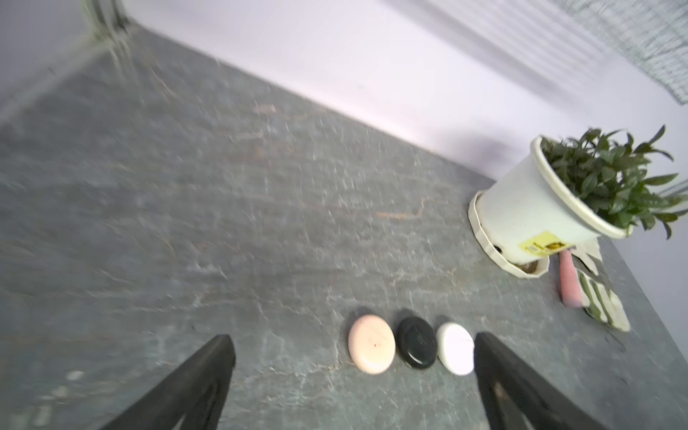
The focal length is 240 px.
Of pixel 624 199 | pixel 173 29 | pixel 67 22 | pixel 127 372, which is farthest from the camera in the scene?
pixel 173 29

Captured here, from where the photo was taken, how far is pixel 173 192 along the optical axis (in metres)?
0.257

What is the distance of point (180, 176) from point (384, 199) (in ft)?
0.882

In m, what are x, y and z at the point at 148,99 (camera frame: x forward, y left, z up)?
(0.304, 0.251, 0.133)

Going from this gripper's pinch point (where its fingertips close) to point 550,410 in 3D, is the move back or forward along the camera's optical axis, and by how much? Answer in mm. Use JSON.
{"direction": "back", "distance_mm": 34}

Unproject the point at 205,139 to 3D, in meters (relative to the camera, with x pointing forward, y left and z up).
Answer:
(0.307, 0.180, 0.086)

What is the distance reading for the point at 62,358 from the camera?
16.9 cm

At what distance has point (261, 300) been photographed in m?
0.237

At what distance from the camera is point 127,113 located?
28.4cm

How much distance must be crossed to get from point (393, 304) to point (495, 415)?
0.695ft

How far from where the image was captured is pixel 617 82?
433 mm

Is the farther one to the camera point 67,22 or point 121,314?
point 67,22

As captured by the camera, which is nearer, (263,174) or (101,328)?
(101,328)

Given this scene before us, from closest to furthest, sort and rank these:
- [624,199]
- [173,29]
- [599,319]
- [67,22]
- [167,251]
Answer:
1. [167,251]
2. [624,199]
3. [67,22]
4. [173,29]
5. [599,319]

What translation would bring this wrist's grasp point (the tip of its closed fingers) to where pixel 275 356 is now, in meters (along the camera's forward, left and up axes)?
(0.122, 0.065, -0.071)

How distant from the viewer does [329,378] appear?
22.5cm

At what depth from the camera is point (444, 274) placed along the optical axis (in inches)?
13.62

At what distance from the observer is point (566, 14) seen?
371 millimetres

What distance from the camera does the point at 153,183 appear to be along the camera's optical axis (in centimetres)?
25.4

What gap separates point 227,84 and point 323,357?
1.259 feet

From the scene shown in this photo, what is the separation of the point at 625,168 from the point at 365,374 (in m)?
0.374

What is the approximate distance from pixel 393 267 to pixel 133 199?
0.295 meters

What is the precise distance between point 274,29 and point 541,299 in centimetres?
61.7

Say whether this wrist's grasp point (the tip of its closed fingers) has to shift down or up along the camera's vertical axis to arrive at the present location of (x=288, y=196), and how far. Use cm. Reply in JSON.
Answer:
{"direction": "up", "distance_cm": 7.0}

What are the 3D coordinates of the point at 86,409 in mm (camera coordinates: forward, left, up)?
(161, 175, -124)

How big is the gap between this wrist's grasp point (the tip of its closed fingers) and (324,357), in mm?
161

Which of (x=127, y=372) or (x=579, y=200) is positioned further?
(x=579, y=200)
